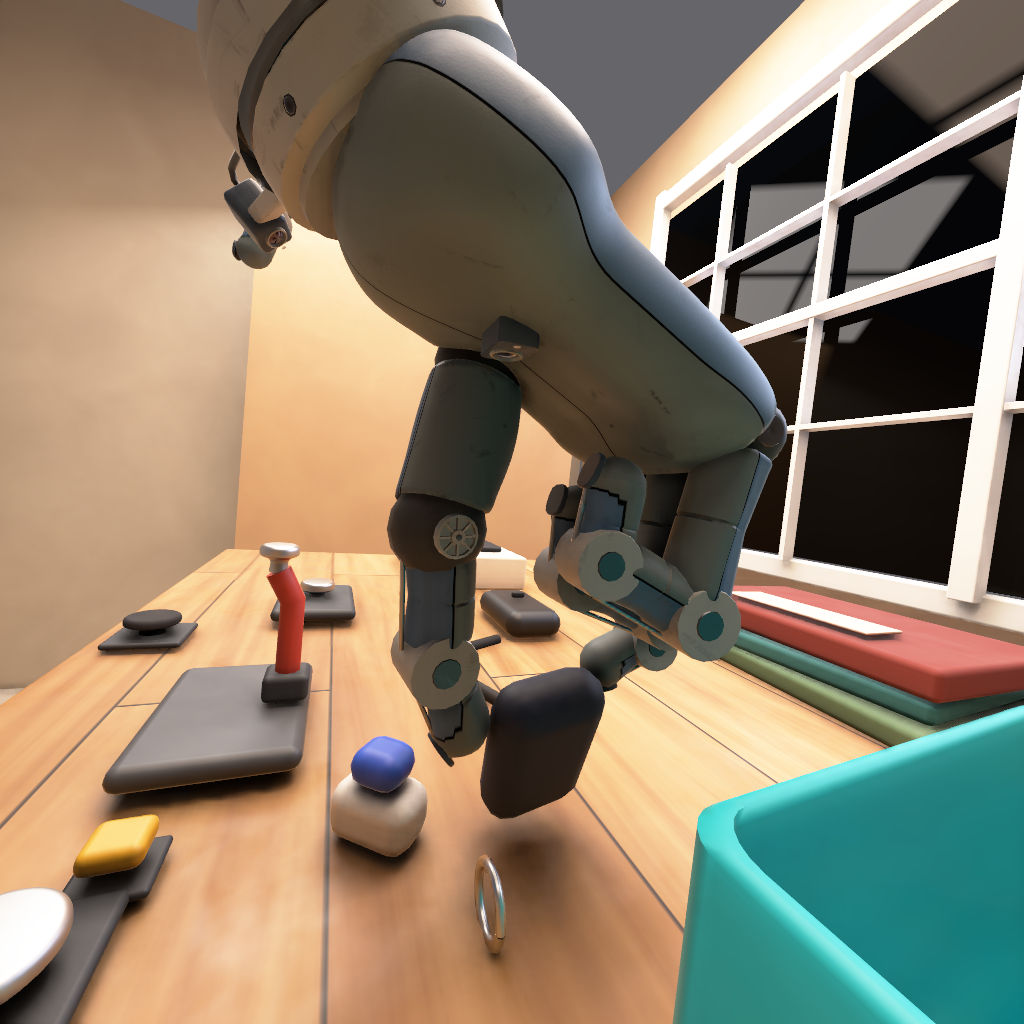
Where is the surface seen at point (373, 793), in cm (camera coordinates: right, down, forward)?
(-6.6, 13.5, 20.6)

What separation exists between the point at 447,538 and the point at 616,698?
0.310 meters

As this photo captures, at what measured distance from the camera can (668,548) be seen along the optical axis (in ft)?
0.544

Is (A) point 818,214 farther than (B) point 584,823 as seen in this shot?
Yes

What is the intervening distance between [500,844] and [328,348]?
1.713 m

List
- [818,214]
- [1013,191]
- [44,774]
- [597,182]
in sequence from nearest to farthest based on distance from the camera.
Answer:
1. [597,182]
2. [44,774]
3. [1013,191]
4. [818,214]

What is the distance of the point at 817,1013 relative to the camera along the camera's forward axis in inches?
1.88

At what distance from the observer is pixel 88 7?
59.34 inches

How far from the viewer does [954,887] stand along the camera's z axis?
10.7 centimetres

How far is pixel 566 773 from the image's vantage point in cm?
20.9

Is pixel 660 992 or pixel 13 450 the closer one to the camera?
pixel 660 992

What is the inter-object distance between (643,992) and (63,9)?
281.6cm

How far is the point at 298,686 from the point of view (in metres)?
0.287

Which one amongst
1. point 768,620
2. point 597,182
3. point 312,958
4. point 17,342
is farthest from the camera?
point 17,342

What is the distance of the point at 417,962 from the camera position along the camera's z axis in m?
0.160

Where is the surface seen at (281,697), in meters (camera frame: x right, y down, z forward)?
(-0.152, 0.122, 0.284)

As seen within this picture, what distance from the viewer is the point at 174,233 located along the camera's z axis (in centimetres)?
164.7

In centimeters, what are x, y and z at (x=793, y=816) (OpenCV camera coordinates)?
(4.8, 5.2, 7.4)

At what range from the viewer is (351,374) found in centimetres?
162.8

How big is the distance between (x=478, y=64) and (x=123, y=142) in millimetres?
2390

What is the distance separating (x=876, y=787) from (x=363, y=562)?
35.47 inches

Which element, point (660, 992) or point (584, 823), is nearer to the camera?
point (660, 992)

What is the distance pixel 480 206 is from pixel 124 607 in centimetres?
222.6
